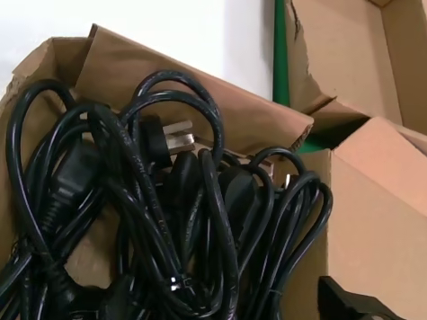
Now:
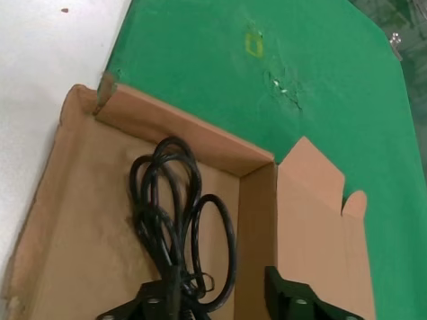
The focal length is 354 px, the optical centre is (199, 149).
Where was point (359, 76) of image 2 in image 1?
out of view
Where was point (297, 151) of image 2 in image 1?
out of view
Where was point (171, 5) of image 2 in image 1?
out of view
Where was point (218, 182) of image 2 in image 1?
[368, 8]
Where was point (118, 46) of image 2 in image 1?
out of view
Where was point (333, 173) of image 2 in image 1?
out of view
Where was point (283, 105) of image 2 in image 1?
out of view
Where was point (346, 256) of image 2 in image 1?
out of view
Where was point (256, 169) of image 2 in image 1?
out of view
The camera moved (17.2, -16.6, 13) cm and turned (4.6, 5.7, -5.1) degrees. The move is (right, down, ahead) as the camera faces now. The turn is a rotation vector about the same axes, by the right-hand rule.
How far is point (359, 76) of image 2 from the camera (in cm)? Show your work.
In image 1: out of view, so can't triangulate
Depth by eye: about 64.6 cm
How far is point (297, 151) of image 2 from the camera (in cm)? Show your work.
In image 1: out of view, so can't triangulate
Depth by eye: about 37.9 cm
